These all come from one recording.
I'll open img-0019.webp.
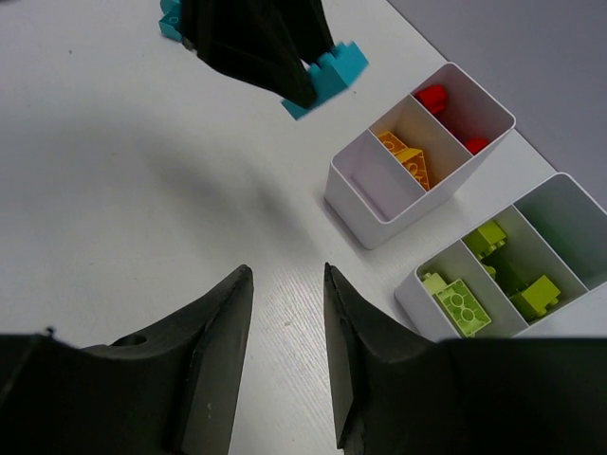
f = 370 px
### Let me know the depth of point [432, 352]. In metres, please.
It's roughly 0.04 meters from the lens.

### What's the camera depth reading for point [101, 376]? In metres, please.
0.04 meters or so.

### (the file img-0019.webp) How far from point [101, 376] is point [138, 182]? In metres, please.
It's about 0.44 meters.

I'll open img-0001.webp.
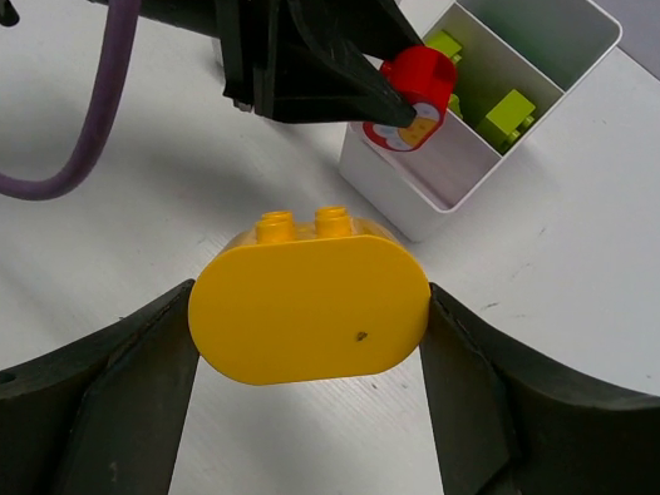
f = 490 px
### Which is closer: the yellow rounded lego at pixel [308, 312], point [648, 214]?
That's the yellow rounded lego at pixel [308, 312].

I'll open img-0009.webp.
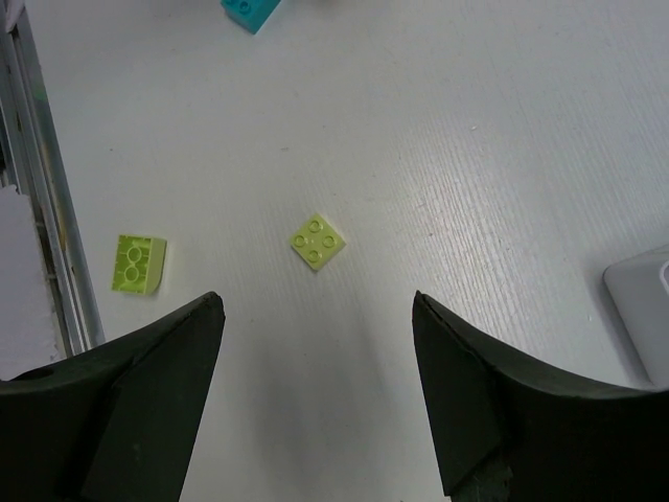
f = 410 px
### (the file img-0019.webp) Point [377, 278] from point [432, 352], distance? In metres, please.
Around 0.38 meters, point to point.

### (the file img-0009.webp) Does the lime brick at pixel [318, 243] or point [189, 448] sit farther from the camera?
The lime brick at pixel [318, 243] lies farther out.

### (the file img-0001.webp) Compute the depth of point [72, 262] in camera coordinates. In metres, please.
0.35 meters or so.

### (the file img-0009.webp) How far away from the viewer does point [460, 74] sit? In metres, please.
That's 0.32 meters.

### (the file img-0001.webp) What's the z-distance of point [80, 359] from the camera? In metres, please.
0.09 meters or so.

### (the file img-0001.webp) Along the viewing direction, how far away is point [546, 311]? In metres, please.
The depth is 0.38 meters.

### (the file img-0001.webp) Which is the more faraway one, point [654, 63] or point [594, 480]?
That would be point [654, 63].

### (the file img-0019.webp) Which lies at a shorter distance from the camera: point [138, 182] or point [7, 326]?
The closer one is point [7, 326].

